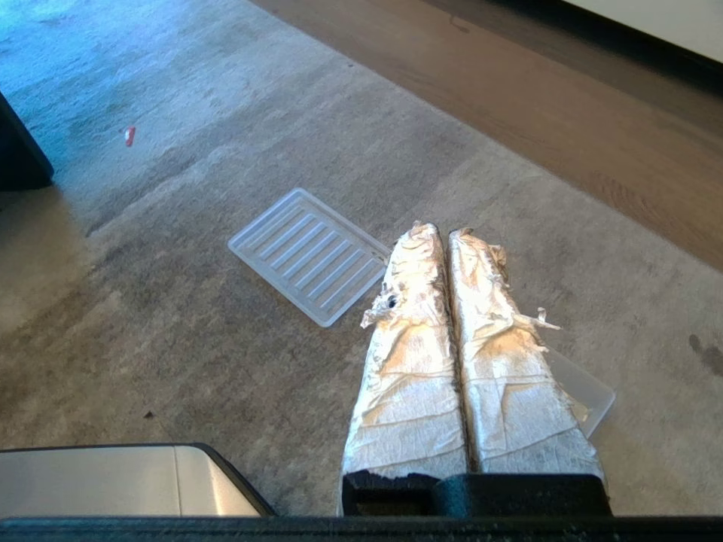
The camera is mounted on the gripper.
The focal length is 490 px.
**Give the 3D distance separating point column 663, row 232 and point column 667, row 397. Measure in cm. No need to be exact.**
Around 31 cm, point to point.

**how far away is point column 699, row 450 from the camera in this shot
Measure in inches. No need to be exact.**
It's 25 in away.

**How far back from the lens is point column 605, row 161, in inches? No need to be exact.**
37 in.

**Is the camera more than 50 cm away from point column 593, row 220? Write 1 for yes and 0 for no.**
1

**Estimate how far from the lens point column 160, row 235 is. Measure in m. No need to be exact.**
It's 0.96 m away.

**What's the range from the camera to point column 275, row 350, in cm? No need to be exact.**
Looks like 79 cm.

